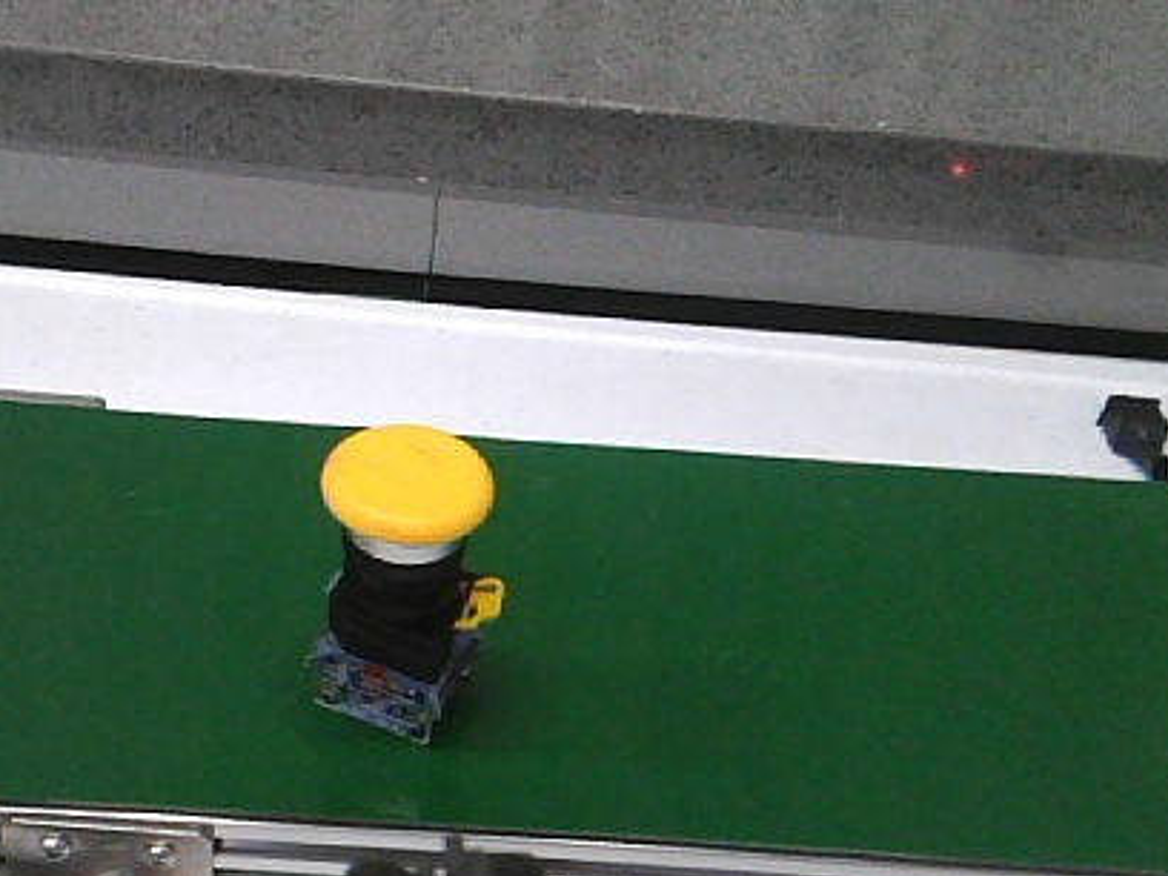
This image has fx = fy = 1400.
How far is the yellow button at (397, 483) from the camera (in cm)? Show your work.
Physical span ~ 3.7 cm
Edge pixels: (322, 483), (490, 483)
Span in the image = 490 - 322 = 168 px
Depth = focal length * physical span / span in the image = 1400 * 3.7 / 168 = 30.8 cm
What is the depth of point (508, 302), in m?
0.612
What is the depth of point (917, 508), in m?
0.428
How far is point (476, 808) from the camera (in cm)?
33.5
